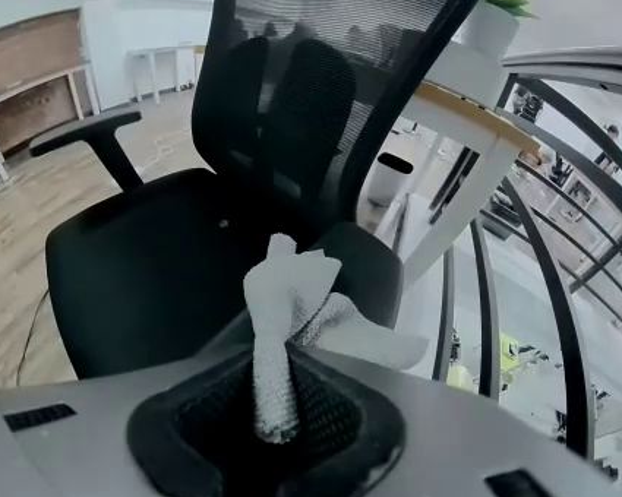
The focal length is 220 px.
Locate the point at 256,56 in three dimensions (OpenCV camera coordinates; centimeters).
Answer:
(-8.3, -33.5, 29.8)

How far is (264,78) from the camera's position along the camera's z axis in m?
0.31

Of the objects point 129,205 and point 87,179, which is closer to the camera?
point 129,205

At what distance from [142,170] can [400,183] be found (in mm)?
1655

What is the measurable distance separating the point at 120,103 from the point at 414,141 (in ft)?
12.51

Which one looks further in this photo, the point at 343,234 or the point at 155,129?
the point at 155,129

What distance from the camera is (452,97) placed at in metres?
0.30

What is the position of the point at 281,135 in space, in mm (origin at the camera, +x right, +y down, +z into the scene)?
(-45, -190, 340)

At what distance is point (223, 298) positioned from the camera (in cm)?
31.5

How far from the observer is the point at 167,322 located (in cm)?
26.4

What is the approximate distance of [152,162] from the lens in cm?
123.1

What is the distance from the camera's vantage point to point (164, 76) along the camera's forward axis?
2247 mm

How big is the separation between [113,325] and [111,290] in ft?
0.20

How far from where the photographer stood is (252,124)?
361mm

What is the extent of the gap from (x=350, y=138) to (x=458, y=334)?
672mm

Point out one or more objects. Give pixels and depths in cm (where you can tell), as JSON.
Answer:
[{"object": "railing-side armrest", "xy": [369, 269], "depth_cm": 16.5}, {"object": "cloth", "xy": [280, 300]}]

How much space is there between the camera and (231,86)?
0.34 m

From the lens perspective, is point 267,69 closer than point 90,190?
Yes
